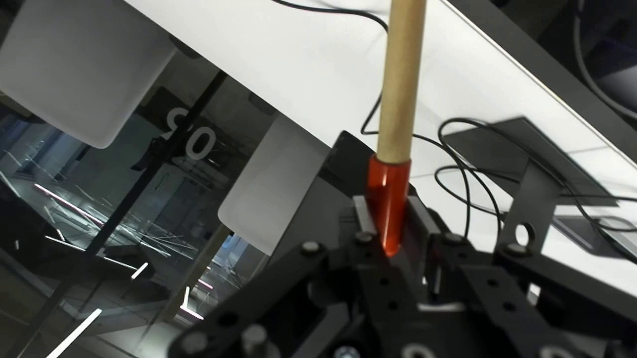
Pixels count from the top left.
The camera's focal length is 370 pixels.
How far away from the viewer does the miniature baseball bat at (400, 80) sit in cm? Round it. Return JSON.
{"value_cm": 15}
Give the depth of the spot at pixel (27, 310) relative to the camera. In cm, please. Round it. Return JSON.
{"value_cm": 414}
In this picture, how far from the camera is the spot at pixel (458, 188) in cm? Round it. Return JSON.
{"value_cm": 86}
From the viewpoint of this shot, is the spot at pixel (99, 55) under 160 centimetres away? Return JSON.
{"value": true}
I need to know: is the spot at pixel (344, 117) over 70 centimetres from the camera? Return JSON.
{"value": true}
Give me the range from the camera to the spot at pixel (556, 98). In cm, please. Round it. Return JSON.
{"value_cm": 46}
